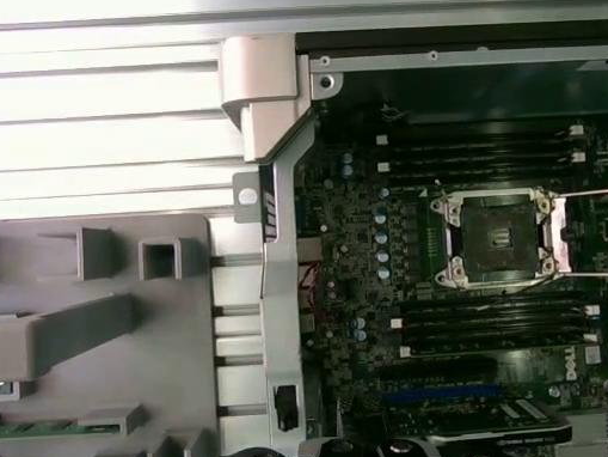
As far as I can tell, the socket at (496, 236) is 354 mm from the camera.
The camera's distance to pixel (192, 221) comes out to 382 mm.
From where the picture was taken, pixel (106, 250) is about 377 mm away.
